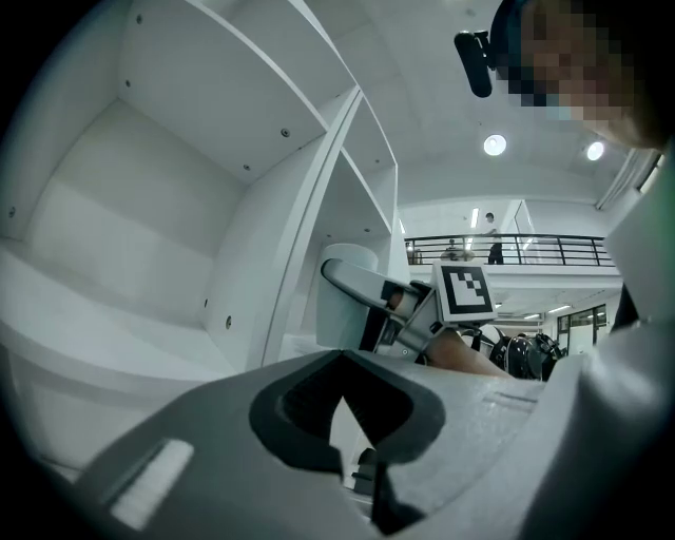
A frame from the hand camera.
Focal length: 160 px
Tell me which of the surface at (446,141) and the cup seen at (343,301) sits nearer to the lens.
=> The cup seen at (343,301) is closer to the camera.
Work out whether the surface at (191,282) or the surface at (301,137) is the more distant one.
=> The surface at (191,282) is further.
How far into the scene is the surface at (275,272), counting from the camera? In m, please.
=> I'd estimate 0.133 meters.
